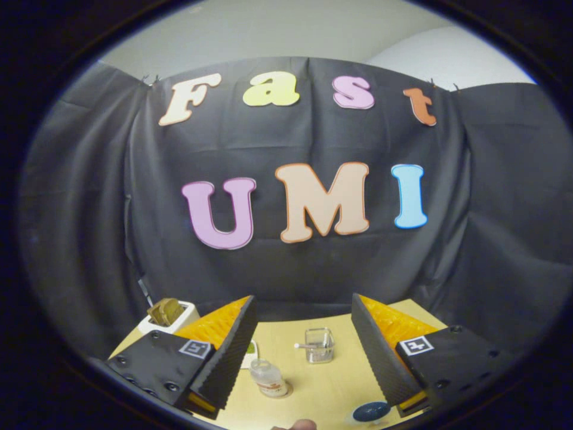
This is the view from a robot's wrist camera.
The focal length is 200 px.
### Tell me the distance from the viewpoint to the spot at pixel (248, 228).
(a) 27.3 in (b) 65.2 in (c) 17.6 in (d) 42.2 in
a

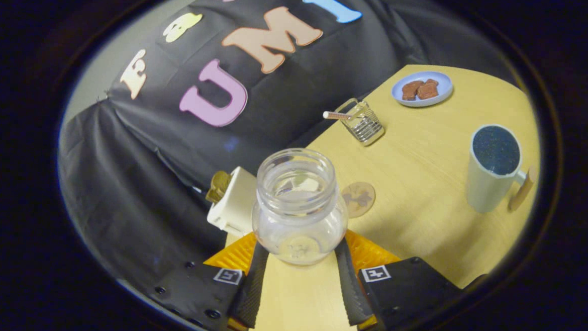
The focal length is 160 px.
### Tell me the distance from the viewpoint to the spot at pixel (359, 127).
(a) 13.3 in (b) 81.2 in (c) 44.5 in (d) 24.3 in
a

